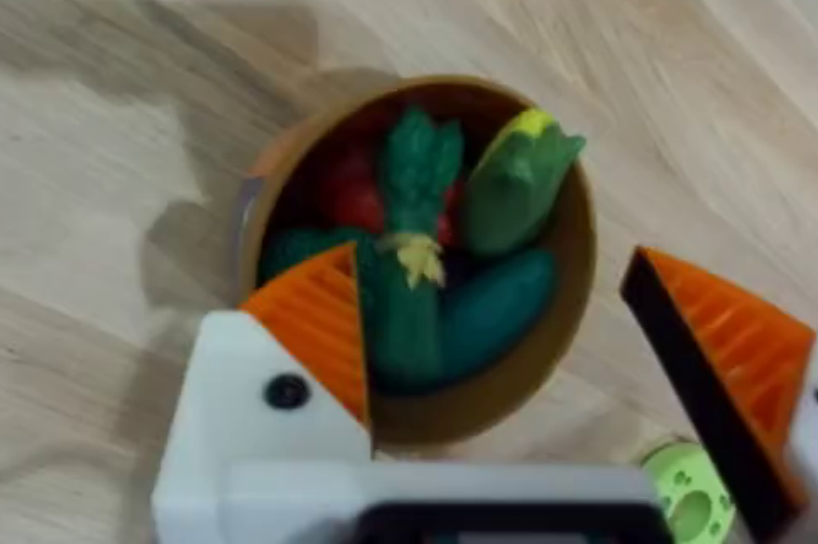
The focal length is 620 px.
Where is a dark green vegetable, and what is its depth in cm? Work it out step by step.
Position in the image: (411, 266)
Opposite edges: (399, 387), (424, 114)
Size in the image = √((424 - 399)² + (387 - 114)²) = 274 px
True size ≈ 10.4 cm
Distance from the camera = focal length · true size / size in the image = 620 · 10.4 / 274 = 23.5 cm
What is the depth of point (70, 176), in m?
0.261
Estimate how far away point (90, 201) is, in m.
0.265
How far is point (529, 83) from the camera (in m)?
0.334
